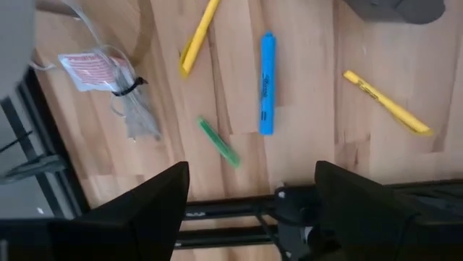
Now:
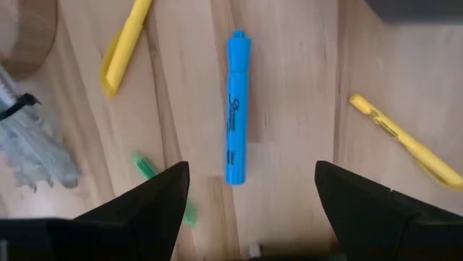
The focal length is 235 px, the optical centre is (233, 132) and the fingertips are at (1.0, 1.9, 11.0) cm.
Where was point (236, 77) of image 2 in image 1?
[267, 63]
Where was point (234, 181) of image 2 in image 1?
[265, 132]
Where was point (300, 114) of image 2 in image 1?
[310, 85]
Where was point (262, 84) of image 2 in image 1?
[283, 66]
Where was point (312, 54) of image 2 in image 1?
[316, 44]
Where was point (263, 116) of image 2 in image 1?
[286, 87]
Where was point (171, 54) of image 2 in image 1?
[223, 48]
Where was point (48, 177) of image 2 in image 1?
[144, 134]
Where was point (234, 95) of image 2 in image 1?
[266, 73]
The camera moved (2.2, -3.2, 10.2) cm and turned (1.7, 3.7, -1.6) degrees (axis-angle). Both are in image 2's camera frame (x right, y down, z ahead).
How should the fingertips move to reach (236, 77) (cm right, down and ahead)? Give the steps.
Match in image 1: (267, 63)
Lens distortion: small
With the camera's turn undone = (267, 63) rotated by (-1.7, -3.7, 1.6) degrees = (253, 72)
Disparity in x = 253 − 236 = 17 px
Pixels from centre = 253 − 233 = 20 px
Depth = (focal length × move right − pixels from centre × move ahead) ÷ disparity = (235 × 2.2 − 20 × 10.2) ÷ 17 = (517 − 204) ÷ 17 = 313 ÷ 17 = 18.4 cm
Right of the camera = (x − centre x) × depth ÷ focal length = (236 − 233) × 18.4 ÷ 235 = 0.2 cm
Down from the camera = (y − centre y) × depth ÷ focal length = (77 − 132) × 18.4 ÷ 235 = -4.3 cm
From the fingertips = (right, down, depth) − fingertips = (0.2, -4.3, 18.4) − (1.0, 1.9, 11.0) = (-0.8, -6.2, 7.4) cm
Between the fingers? no
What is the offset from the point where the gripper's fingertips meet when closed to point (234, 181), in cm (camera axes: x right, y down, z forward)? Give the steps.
Match in image 1: (265, 132)
Lens distortion: small
With the camera's turn undone = (265, 132) rotated by (-1.7, -3.7, 1.6) degrees = (250, 140)
Disparity in y = 140 − 181 = -41 px
Pixels from centre = 140 − 132 = 8 px
Depth = (focal length × move down − pixels from centre × move ahead) ÷ disparity = (235 × (-3.2) − 8 × 10.2) ÷ (-41) = (-752 − 81.6) ÷ (-41) = -833.6 ÷ (-41) = 20.3 cm
Right of the camera = (x − centre x) × depth ÷ focal length = (234 − 233) × 20.3 ÷ 235 = 0.1 cm
Down from the camera = (y − centre y) × depth ÷ focal length = (181 − 132) × 20.3 ÷ 235 = 4.2 cm
From the fingertips = (right, down, depth) − fingertips = (0.1, 4.2, 20.3) − (1.0, 1.9, 11.0) = (-0.9, 2.3, 9.3) cm
Between the fingers? no
